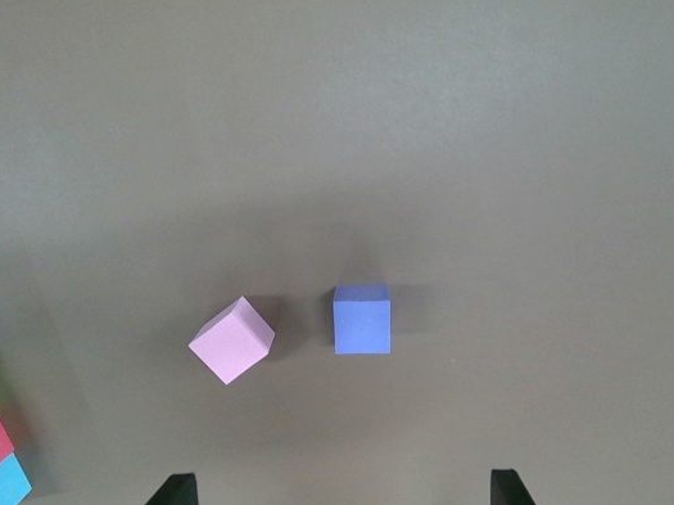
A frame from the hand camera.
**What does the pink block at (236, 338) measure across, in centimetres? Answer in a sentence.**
To grasp the pink block at (236, 338), the gripper must open about 7.7 cm.

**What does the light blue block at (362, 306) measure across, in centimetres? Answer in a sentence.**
To grasp the light blue block at (362, 306), the gripper must open about 5.8 cm.

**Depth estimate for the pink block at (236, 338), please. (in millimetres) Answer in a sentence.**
Along the camera's viewing axis, the pink block at (236, 338) is 523 mm out.

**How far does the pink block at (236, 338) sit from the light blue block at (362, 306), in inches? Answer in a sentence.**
As the crow flies, the light blue block at (362, 306) to the pink block at (236, 338) is 5.4 in.

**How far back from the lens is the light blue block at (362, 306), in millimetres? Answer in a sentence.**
Along the camera's viewing axis, the light blue block at (362, 306) is 521 mm out.

